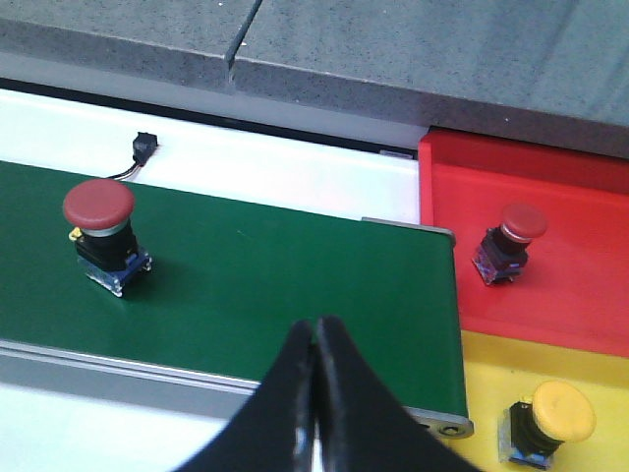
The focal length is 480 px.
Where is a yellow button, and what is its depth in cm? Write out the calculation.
Position in the image: (564, 417)
Edge pixels: (533, 411), (593, 411)
Size in the image = 593 - 533 = 60 px
Real size: about 3.6 cm
Distance from the camera = focal length * real size / size in the image = 480 * 3.6 / 60 = 28.8 cm
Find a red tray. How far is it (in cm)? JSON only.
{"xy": [568, 299], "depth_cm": 43.4}
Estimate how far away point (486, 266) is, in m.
0.430
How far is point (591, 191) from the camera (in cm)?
53.3
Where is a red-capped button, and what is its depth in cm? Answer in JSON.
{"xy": [99, 204], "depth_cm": 27.9}
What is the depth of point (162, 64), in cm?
49.9
